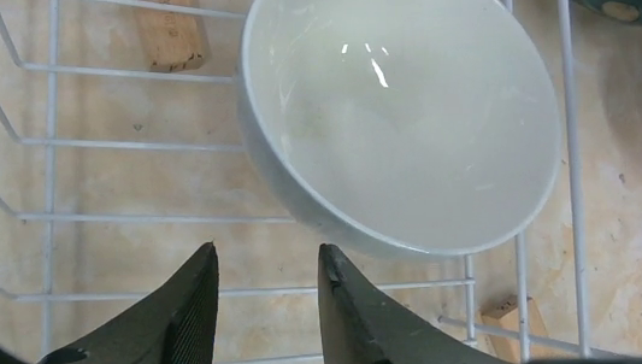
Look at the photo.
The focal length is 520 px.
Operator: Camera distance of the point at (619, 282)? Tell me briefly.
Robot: Depth: 33 cm.
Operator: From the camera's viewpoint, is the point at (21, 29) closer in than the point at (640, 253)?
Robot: Yes
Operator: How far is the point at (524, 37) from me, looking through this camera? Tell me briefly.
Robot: Close to 20 cm.
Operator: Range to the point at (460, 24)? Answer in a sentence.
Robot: I'd say 21 cm.
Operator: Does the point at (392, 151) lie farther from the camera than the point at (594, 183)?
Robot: No
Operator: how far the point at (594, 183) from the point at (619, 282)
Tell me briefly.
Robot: Straight line: 6 cm.
